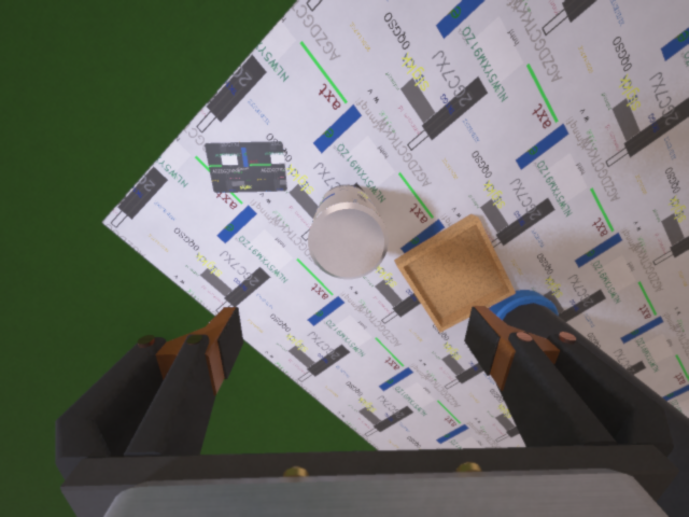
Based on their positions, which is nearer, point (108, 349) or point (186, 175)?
point (186, 175)

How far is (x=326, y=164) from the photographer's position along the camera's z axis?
31.7 centimetres

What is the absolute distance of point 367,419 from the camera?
46.6 cm

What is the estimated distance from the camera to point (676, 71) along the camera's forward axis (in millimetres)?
289

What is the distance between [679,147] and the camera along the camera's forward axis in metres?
0.316

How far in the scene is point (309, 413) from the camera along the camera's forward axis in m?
1.719

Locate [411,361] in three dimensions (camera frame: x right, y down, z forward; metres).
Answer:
(0.102, 0.155, 0.422)

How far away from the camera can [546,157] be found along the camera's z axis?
318 mm

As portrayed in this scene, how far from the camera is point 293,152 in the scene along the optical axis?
0.312 meters

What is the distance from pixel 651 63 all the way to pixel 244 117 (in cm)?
42.4

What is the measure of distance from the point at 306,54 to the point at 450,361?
43.5 centimetres

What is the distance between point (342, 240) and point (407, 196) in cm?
14.6

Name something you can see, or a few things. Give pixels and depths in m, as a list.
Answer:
- can (347, 234): 0.221 m
- tray (455, 273): 0.366 m
- card (247, 166): 0.316 m

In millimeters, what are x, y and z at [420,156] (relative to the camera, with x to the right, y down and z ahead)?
(86, -115, 316)

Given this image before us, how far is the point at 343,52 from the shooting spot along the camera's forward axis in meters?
0.279

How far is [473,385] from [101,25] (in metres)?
1.598

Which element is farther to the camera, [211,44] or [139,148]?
[139,148]

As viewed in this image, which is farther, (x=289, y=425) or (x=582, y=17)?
(x=289, y=425)
